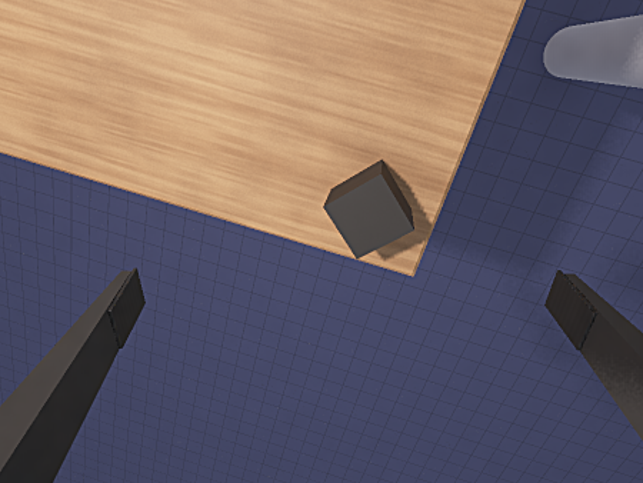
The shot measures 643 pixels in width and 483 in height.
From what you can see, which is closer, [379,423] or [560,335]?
[560,335]

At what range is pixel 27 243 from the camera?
3.956 feet

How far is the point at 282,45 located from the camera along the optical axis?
0.663 ft

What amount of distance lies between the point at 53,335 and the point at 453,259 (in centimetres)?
121.5

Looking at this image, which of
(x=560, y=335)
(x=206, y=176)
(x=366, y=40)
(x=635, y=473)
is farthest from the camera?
(x=635, y=473)

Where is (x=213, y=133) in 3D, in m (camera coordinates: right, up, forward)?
(-0.056, 0.056, 0.223)

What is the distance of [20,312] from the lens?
1.312 metres

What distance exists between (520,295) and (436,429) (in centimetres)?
48.1

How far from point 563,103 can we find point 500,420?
2.742 feet

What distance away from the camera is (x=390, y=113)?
20.7 cm

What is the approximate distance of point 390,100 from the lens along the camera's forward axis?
205mm

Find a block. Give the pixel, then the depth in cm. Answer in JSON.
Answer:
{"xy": [369, 210], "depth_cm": 19.6}

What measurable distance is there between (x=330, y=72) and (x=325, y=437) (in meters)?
1.315

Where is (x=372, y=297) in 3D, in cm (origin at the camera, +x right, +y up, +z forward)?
(13.0, -14.5, 111.2)

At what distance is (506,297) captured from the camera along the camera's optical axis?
3.470 feet

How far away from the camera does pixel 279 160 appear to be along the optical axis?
0.735 ft

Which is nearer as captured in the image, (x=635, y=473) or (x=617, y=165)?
(x=617, y=165)

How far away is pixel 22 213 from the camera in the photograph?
116.9 cm
